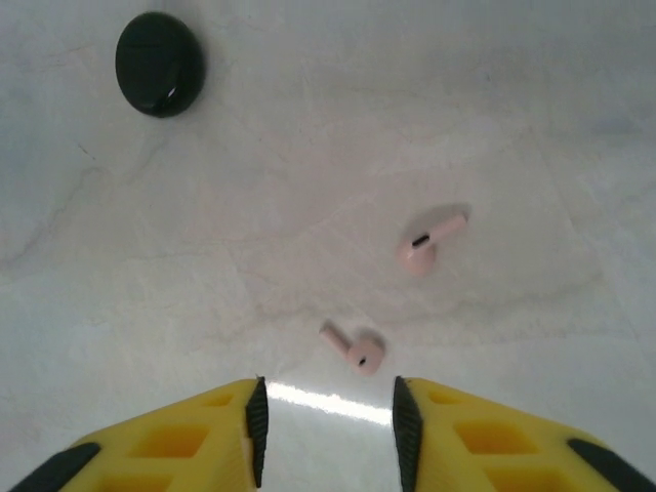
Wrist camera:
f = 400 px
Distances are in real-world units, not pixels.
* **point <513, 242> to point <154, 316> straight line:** 20.5 centimeters
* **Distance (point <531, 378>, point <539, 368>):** 0.6 centimeters
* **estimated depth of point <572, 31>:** 14.0 centimeters
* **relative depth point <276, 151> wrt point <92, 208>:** -6.0 centimeters
